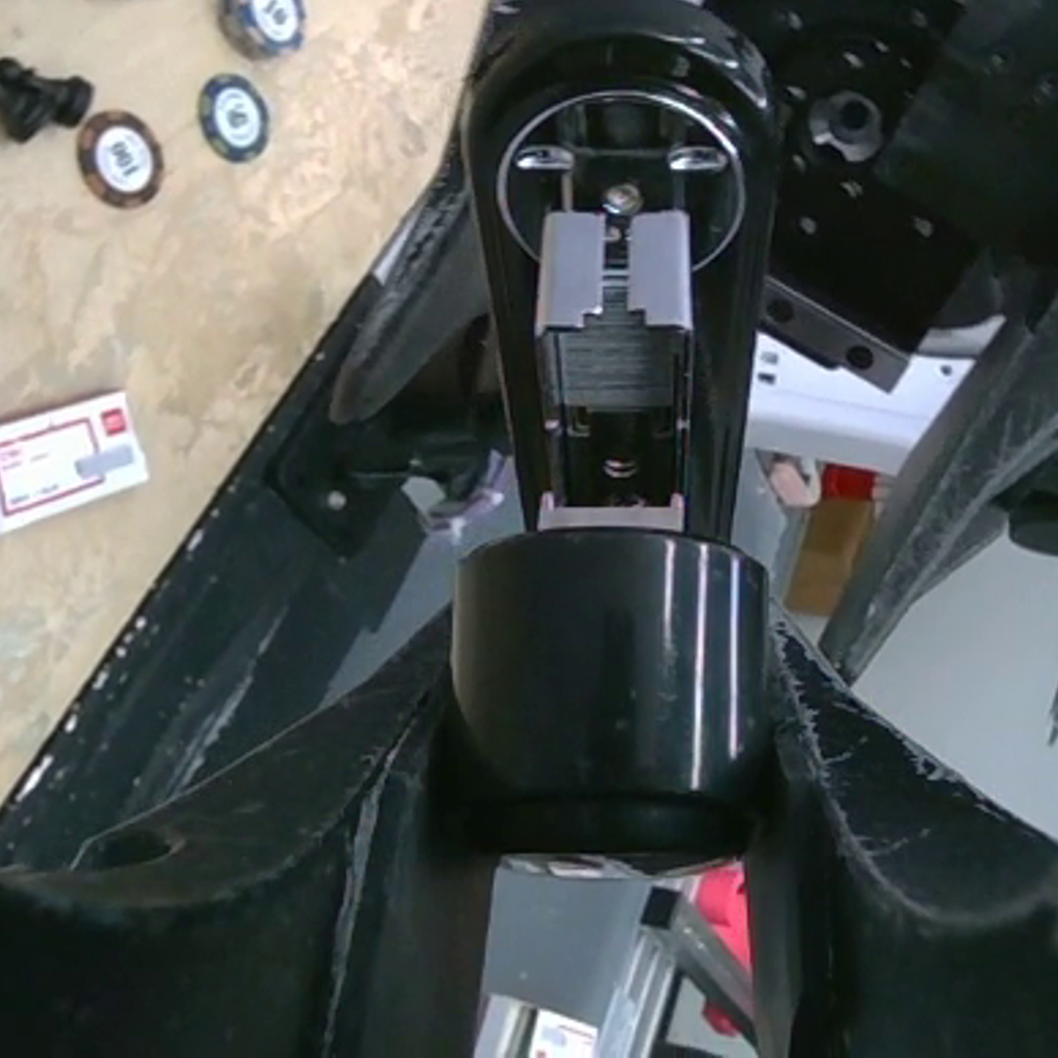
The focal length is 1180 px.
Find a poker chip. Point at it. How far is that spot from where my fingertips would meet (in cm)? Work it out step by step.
Where the fingertips would meet: at (623, 606), depth ≈ 14.8 cm
Poker chip: at (118, 151), depth ≈ 48.0 cm
Forward = object depth − fingertip depth = 48.0 − 14.8 = 33.2 cm
Right of the fingertips ≈ -22.6 cm
Down from the fingertips ≈ -13.2 cm
Straight-line distance = √(forward² + right² + down²) = √(33.2² + (-22.6)² + (-13.2)²) = 42.3 cm
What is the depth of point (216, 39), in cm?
53.0
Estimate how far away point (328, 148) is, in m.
0.596
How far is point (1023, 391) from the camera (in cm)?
19.6
